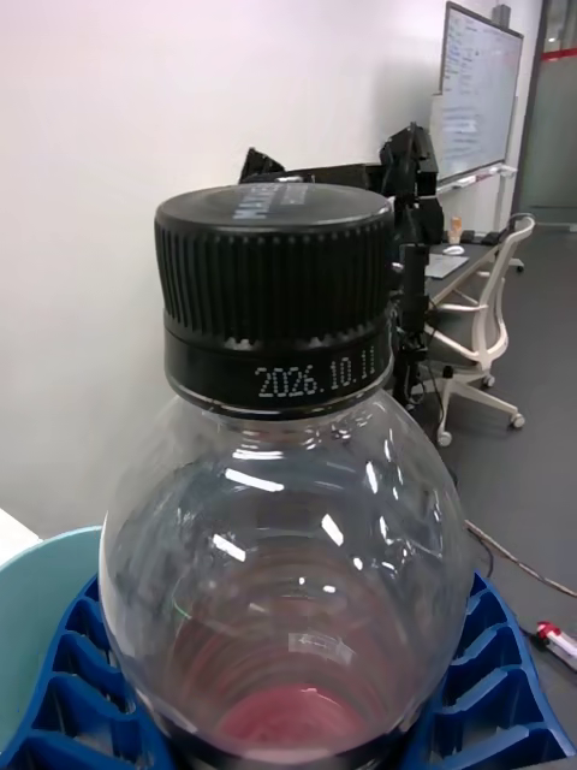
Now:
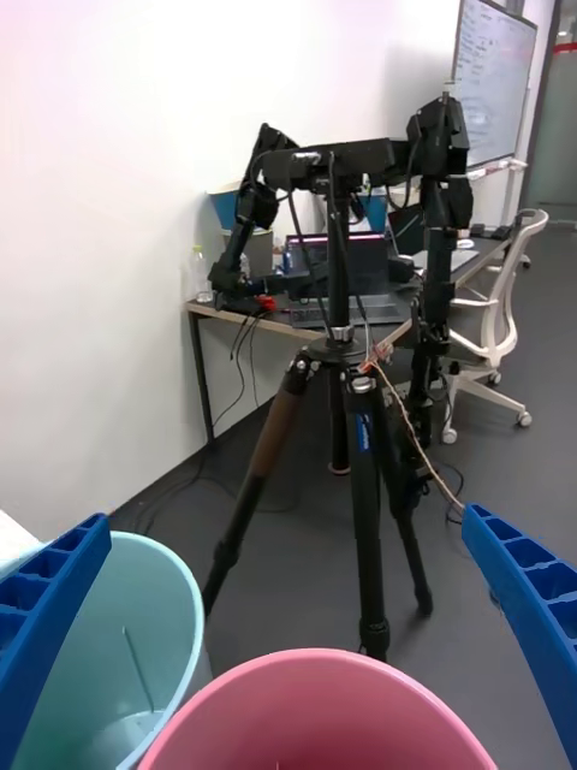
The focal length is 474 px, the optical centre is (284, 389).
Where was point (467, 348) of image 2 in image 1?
[458, 352]
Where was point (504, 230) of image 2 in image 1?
[493, 236]
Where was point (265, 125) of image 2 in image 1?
[251, 150]
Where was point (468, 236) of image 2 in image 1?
[458, 243]
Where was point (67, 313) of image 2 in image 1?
[68, 326]
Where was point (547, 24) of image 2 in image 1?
[534, 33]
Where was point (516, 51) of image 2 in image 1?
[503, 60]
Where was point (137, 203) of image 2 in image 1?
[134, 218]
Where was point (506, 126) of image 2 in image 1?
[496, 134]
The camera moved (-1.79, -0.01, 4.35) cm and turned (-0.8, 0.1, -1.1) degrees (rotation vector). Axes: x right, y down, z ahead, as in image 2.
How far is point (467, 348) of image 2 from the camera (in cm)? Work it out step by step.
Same point in image 1: (458, 352)
Lens distortion: small
Without the rotation = (458, 352) rotated by (0.8, -0.1, 1.1) degrees = (458, 349)
Shift in x = 458 - 467 = -9 px, too small to triangulate
Depth ≈ 195.7 cm
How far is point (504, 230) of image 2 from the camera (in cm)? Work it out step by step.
Same point in image 1: (493, 236)
Lens distortion: small
Without the rotation = (493, 236) rotated by (0.8, -0.1, 1.1) degrees = (496, 233)
Shift in x = 496 - 504 = -8 px, too small to triangulate
Depth ≈ 241.8 cm
